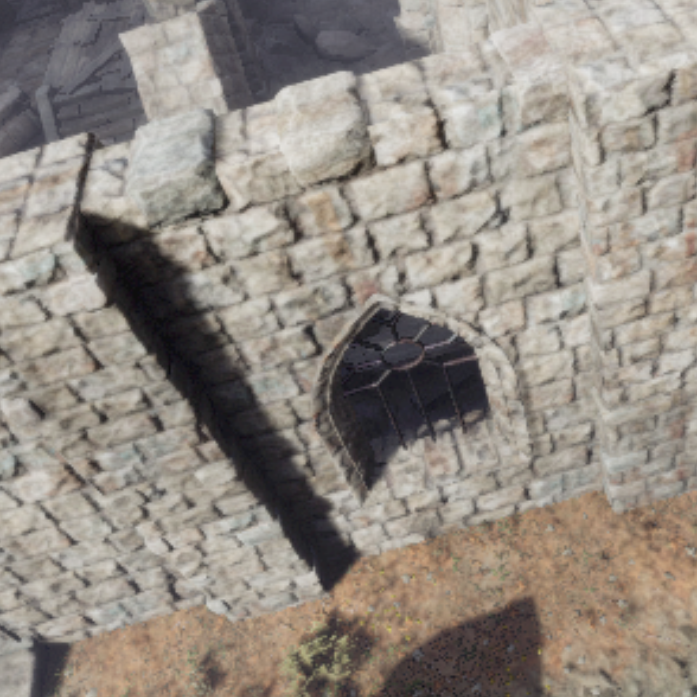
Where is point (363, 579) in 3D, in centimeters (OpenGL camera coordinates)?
(24, -277, -1026)

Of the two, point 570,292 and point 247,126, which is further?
point 570,292

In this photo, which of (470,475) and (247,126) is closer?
(247,126)

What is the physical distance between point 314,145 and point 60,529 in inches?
221

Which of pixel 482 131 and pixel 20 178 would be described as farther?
pixel 20 178

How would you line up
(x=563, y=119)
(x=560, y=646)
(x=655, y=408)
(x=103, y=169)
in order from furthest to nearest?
(x=560, y=646)
(x=655, y=408)
(x=103, y=169)
(x=563, y=119)

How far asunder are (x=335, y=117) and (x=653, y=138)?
234cm

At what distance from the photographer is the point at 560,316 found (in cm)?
723

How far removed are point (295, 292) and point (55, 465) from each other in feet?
10.5

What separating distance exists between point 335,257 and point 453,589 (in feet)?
17.1

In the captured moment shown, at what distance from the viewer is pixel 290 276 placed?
6.38m

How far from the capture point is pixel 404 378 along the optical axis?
11.4 meters

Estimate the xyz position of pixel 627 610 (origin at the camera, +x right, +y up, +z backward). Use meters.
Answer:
(3.15, -2.82, -8.97)

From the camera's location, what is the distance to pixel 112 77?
1680 centimetres

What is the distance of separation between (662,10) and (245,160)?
3.31m

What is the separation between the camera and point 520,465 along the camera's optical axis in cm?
925

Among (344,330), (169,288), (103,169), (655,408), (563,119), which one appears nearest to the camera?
(563,119)

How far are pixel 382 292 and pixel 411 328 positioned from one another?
4.49 metres

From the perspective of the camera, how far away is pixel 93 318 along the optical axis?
5987mm

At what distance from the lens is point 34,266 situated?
5514 mm

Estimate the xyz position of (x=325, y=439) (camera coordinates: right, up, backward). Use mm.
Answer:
(-205, -865, -8235)

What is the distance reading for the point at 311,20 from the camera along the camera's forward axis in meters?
19.1

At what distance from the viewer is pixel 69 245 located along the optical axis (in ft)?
17.8
